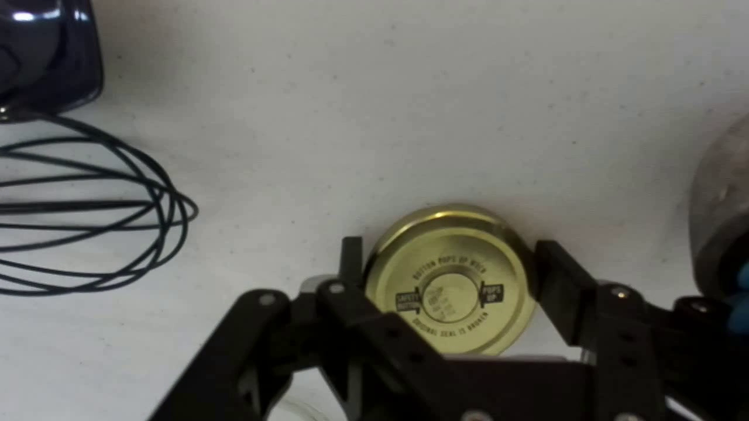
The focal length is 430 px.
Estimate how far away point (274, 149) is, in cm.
16.2
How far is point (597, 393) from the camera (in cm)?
7.7
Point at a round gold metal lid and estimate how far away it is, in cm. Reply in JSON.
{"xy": [448, 271], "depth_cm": 15.6}
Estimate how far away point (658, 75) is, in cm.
14.5
